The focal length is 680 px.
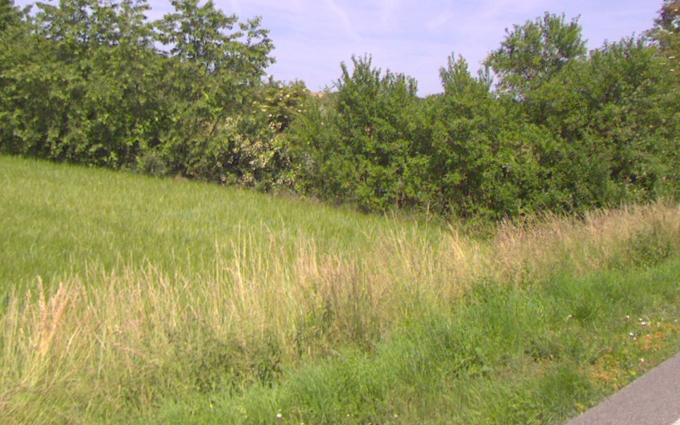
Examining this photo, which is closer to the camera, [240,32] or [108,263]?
[108,263]

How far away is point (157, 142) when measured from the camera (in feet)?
76.6

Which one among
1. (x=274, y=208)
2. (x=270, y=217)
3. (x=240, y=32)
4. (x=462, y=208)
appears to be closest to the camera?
(x=270, y=217)

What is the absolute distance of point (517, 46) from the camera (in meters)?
21.8

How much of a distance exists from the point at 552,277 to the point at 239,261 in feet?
16.1

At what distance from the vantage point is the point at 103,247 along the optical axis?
10.7 meters

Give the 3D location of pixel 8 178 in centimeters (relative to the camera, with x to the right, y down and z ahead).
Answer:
(-924, -86, 1769)

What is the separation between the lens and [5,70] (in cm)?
2160

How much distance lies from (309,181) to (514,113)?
631 centimetres

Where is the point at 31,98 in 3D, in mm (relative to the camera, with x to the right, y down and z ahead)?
(-10643, -3744, 21888)

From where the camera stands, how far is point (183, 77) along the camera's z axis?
74.0 feet

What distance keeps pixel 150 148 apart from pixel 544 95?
39.7 ft

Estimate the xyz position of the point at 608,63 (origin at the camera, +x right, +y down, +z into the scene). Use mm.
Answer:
(6986, -3857, 19203)

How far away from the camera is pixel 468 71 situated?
65.6ft

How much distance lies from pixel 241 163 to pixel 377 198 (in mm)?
4466

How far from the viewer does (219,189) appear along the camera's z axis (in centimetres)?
1934

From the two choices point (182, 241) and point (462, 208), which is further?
point (462, 208)

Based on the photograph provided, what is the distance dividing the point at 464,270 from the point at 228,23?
15607 millimetres

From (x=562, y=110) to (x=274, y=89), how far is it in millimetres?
12470

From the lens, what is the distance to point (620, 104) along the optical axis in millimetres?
18178

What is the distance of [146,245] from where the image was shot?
11.2 m

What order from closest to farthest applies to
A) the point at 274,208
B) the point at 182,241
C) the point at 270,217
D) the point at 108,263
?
the point at 108,263 → the point at 182,241 → the point at 270,217 → the point at 274,208
